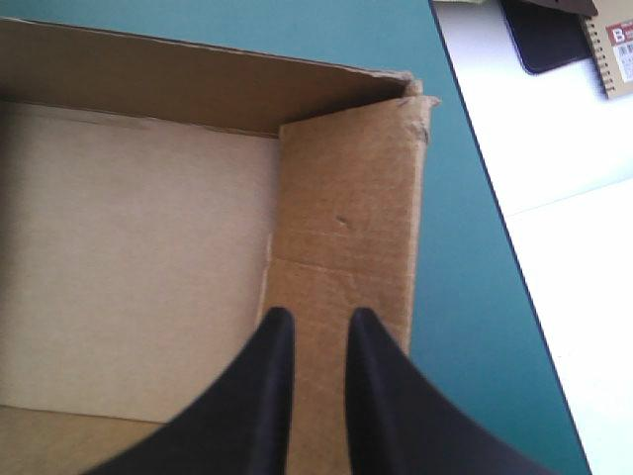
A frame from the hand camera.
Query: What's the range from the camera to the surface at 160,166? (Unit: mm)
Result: Approx. 292 millimeters
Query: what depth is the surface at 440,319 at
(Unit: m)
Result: Approx. 0.297 meters
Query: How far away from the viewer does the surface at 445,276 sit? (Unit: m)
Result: Approx. 0.299 meters
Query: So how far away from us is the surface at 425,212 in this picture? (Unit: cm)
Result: Approx. 30.1 centimeters
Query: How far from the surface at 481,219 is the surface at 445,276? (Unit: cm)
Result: Approx. 4.2 centimeters
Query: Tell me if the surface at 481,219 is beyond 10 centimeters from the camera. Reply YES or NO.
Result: YES
